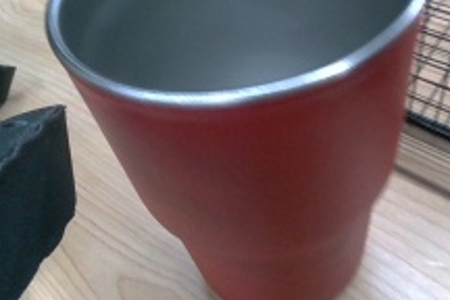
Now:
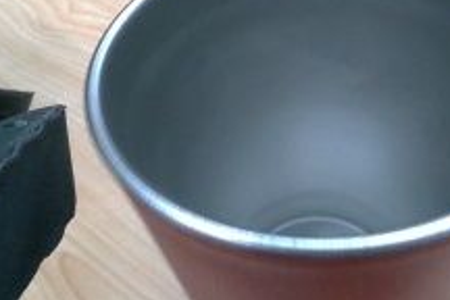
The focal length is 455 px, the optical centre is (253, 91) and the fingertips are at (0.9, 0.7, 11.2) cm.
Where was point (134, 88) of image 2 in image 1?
[92, 23]
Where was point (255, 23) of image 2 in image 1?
out of view
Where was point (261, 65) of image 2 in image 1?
[208, 11]
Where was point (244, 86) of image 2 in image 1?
[194, 29]
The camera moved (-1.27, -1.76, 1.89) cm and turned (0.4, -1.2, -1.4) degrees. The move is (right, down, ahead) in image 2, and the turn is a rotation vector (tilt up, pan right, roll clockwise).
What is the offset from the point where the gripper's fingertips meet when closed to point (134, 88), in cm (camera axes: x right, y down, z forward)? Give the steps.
In image 1: (92, 23)
Lens distortion: small
Without the rotation = (92, 23) rotated by (-0.4, 1.2, 1.4) degrees = (104, 23)
Disparity in y = 23 − 88 = -65 px
Pixels from centre = 23 − 91 = -68 px
Depth = (focal length × move down − pixels from centre × move ahead) ÷ disparity = (455 × (-1.76) − (-68) × 1.89) ÷ (-65) = (-800.8 − (-128.52)) ÷ (-65) = -672.28 ÷ (-65) = 10.3 cm
Right of the camera = (x − centre x) × depth ÷ focal length = (134 − 253) × 10.3 ÷ 455 = -2.7 cm
Down from the camera = (y − centre y) × depth ÷ focal length = (88 − 91) × 10.3 ÷ 455 = -0.1 cm
Offset = (right, down, depth) − fingertips = (-2.7, -0.1, 10.3) − (0.9, 0.7, 11.2) = (-3.6, -0.8, -0.9) cm
Is that point where the fingertips would close? maybe
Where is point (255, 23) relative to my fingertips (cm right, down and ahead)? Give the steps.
In image 1: out of view, so can't triangulate
Estimated depth ≈ 12.4 cm
Right of the camera = (x − centre x) × depth ÷ focal length = (255 − 253) × 12.4 ÷ 455 = 0.1 cm
Down from the camera = (y − centre y) × depth ÷ focal length = (23 − 91) × 12.4 ÷ 455 = -1.9 cm
Offset = (right, down, depth) − fingertips = (0.1, -1.9, 12.4) − (0.9, 0.7, 11.2) = (-0.8, -2.6, 1.2) cm
Is that point where the fingertips would close? no
